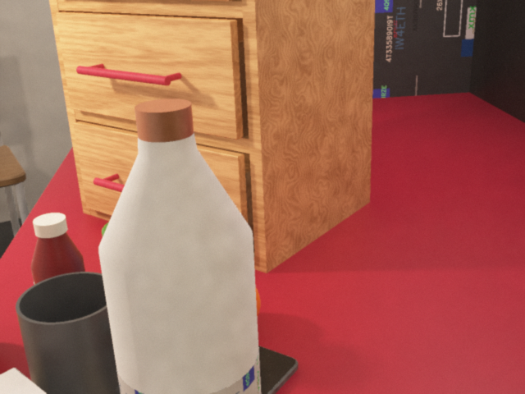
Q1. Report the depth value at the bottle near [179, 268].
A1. 32.3 cm

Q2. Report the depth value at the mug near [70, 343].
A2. 51.5 cm

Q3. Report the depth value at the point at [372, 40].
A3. 90.1 cm

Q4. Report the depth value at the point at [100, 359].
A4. 53.3 cm

